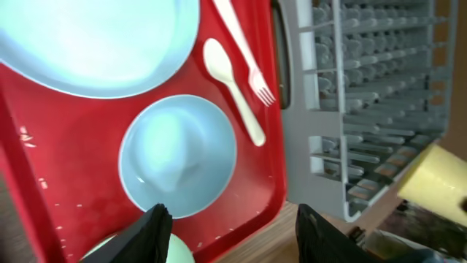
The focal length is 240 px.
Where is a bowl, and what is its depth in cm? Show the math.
Location: (176, 155)
Opposite edges: (123, 141), (233, 169)
Size in the image = sqrt((233 - 123)^2 + (169 - 141)^2) = 114 px
Real size ≈ 11.6 cm
Distance = focal length * real size / size in the image = 240 * 11.6 / 114 = 24.4 cm
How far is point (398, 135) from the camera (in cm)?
47.9
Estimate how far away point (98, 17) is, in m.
0.21
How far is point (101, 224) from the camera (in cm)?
23.1
